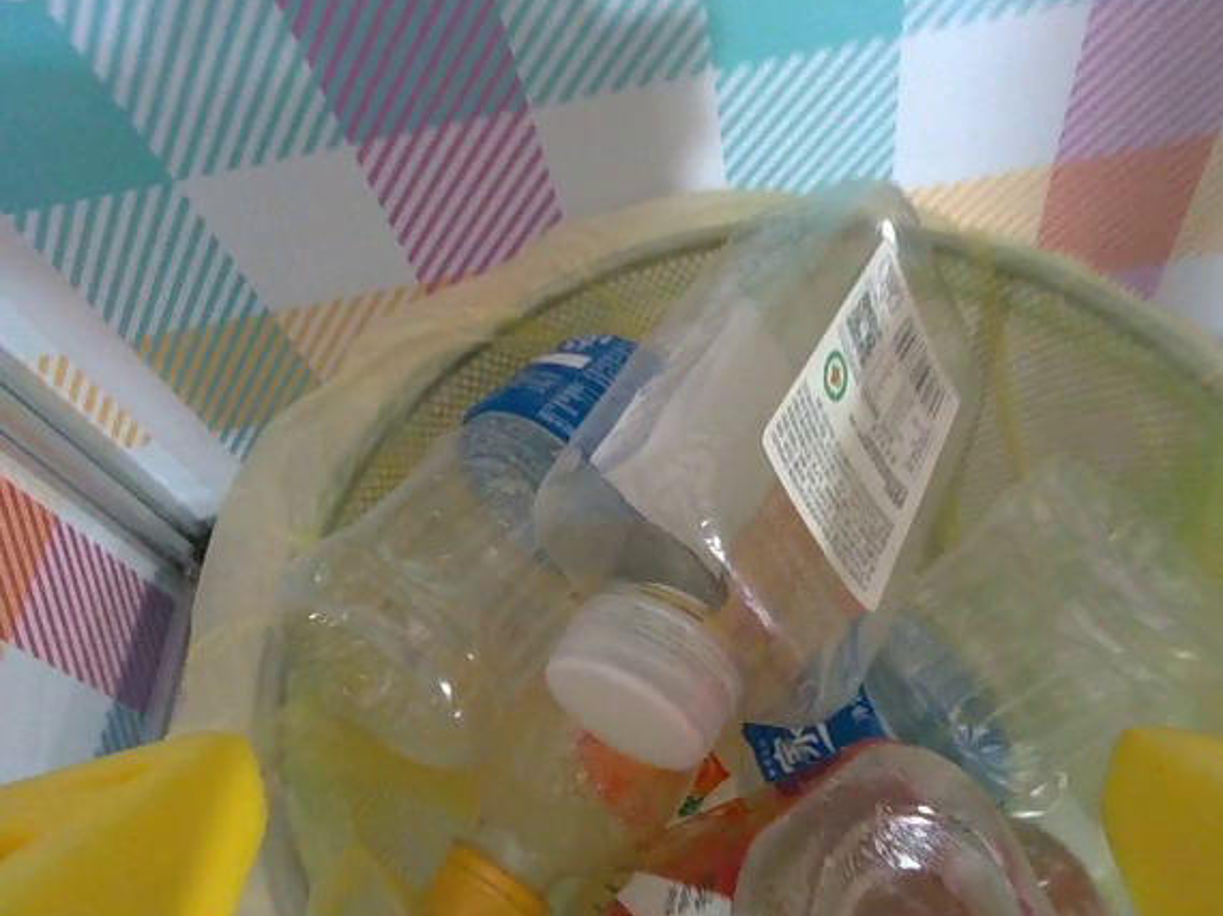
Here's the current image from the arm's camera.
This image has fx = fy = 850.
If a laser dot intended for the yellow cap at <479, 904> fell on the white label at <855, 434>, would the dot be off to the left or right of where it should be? right
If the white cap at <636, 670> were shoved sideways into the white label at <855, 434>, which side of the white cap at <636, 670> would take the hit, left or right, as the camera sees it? right
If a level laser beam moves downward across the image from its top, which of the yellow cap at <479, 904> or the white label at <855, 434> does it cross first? the white label
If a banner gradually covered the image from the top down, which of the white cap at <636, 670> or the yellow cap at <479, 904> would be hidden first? the white cap
